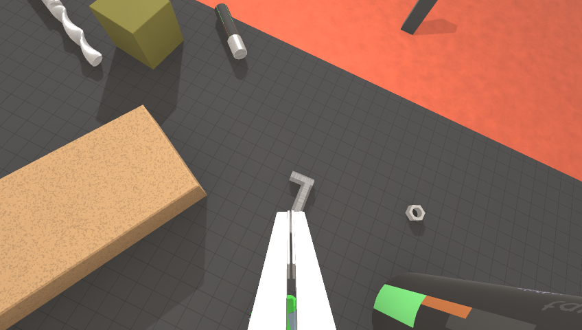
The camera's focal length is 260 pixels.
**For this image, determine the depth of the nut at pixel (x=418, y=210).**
Approximately 17.5 centimeters

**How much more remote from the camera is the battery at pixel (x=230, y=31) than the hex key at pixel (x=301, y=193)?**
Approximately 2.6 centimeters

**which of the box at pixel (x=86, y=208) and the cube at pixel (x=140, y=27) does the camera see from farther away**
The cube

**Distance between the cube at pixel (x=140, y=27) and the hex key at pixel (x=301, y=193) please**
Approximately 13.9 centimeters

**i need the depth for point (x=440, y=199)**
Approximately 18.3 centimeters

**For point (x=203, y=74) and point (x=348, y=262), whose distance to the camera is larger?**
Point (x=203, y=74)

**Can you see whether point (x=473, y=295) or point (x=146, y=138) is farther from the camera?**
Point (x=146, y=138)

